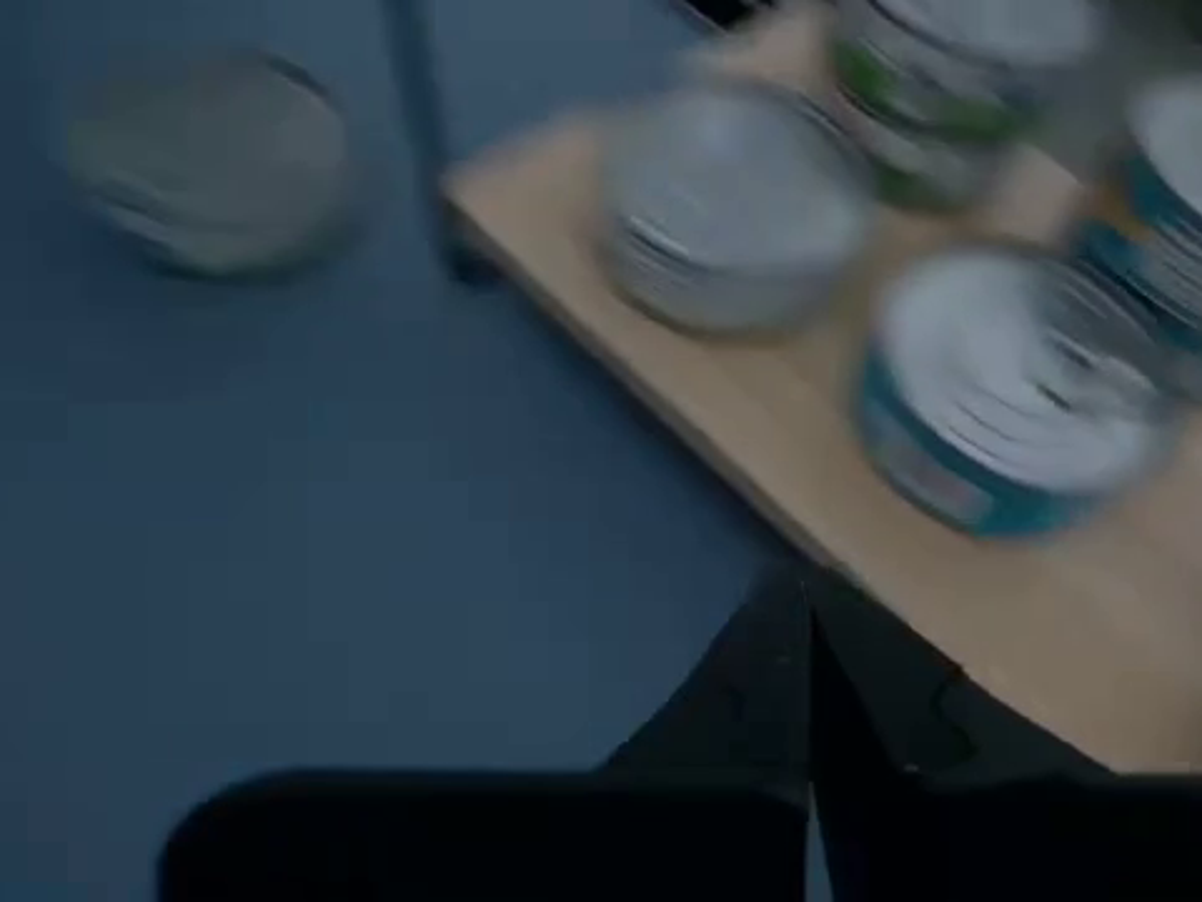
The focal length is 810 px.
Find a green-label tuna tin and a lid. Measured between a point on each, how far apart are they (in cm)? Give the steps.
Green-label tuna tin: pixel (1012, 404), depth: about 20.9 cm
Lid: pixel (734, 174), depth: about 23.4 cm
Gap across the image: about 9.8 cm
Depth gap = 23.4 - 20.9 = 2.5 cm
Total distance = sqrt(gap across the image^2 + depth gap^2) = sqrt(9.8^2 + 2.5^2) = 10.1 cm
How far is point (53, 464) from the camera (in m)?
0.243
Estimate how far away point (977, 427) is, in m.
0.205
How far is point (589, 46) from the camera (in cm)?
38.0
